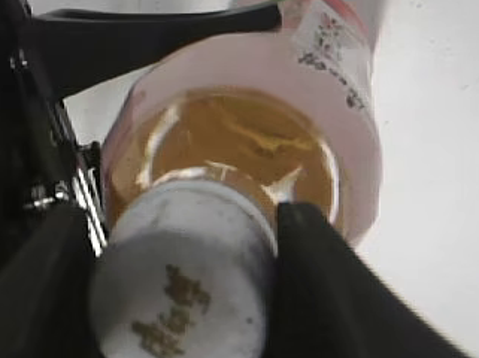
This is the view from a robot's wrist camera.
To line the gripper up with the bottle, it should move 11 millimetres right and 14 millimetres up.
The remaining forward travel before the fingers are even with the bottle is 23 millimetres.
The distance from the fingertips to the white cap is 19 millimetres.
